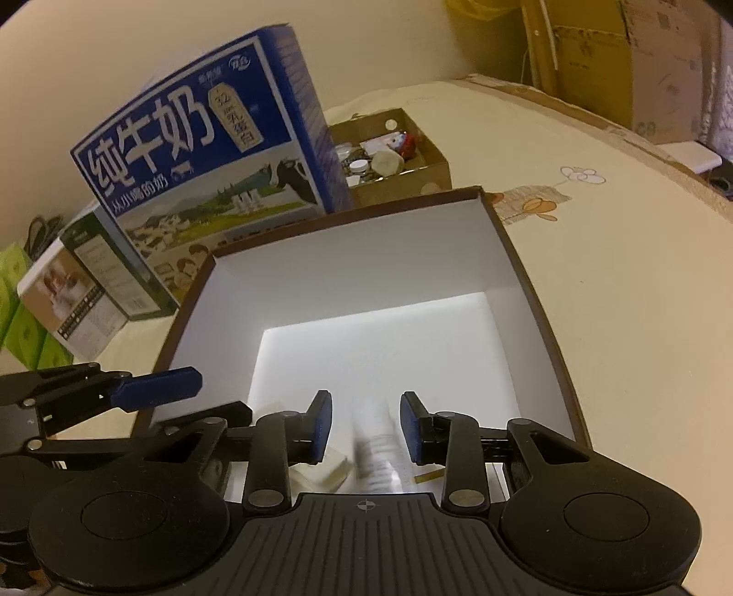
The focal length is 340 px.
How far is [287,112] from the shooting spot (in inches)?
8.28

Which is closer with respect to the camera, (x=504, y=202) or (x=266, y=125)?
(x=266, y=125)

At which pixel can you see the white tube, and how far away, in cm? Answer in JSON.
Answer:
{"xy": [374, 447], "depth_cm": 25.5}

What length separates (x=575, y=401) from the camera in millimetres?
125

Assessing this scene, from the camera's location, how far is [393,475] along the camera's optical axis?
23.6 cm

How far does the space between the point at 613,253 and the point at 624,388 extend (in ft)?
0.57

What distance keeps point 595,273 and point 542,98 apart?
63.6 cm

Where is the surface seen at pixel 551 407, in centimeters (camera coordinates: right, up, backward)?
(9.4, -4.6, -15.2)

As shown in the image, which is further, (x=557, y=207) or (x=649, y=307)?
(x=557, y=207)

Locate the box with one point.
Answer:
[320, 472]

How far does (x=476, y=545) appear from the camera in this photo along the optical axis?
0.147ft

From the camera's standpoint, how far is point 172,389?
169mm

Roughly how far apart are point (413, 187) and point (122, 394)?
387 mm

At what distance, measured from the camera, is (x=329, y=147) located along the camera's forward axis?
289mm

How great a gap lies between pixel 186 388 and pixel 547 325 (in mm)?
199

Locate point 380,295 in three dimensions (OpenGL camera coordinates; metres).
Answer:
(0.014, 0.022, -0.331)

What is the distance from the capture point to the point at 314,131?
9.69 inches

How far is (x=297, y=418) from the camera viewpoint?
0.334 ft

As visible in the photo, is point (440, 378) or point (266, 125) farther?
point (440, 378)
